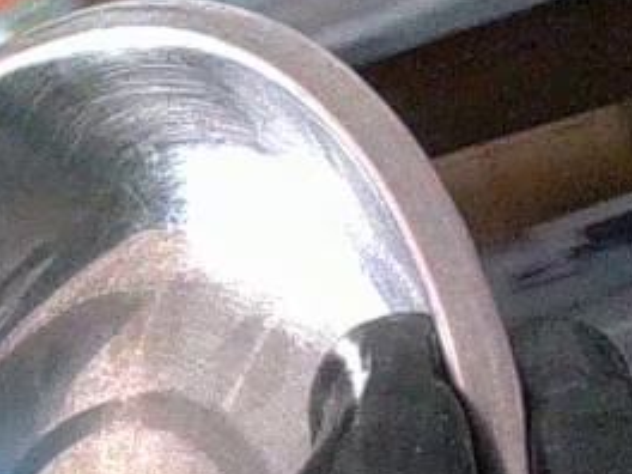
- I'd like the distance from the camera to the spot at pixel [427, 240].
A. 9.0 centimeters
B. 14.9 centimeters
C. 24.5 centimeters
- A
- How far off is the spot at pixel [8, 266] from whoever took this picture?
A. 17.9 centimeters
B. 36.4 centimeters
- A
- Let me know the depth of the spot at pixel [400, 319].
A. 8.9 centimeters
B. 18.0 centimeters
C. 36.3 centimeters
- A
